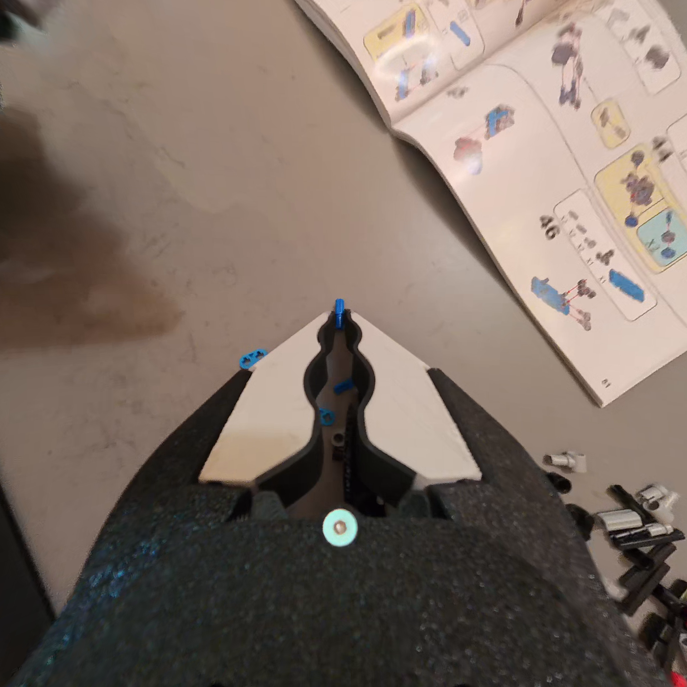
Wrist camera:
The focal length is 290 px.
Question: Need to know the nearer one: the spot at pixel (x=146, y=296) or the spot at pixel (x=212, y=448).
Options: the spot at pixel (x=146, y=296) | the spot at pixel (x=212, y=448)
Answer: the spot at pixel (x=212, y=448)

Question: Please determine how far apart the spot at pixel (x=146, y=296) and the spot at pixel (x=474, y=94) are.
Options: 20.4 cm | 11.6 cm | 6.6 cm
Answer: 20.4 cm

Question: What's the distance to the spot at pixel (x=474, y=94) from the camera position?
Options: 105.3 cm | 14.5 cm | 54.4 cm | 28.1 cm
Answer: 14.5 cm

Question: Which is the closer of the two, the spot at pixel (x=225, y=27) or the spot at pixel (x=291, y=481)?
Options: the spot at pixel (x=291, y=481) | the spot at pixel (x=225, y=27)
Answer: the spot at pixel (x=291, y=481)

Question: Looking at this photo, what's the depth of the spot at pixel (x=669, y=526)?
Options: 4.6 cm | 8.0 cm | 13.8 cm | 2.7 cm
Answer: 13.8 cm

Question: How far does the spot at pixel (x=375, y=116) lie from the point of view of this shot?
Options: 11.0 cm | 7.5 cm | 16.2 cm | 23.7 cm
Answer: 16.2 cm

